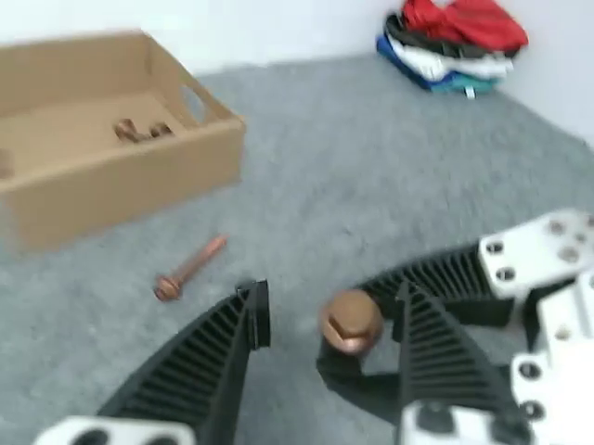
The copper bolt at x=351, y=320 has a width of 20 mm.
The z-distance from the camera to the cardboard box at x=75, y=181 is 291 mm.
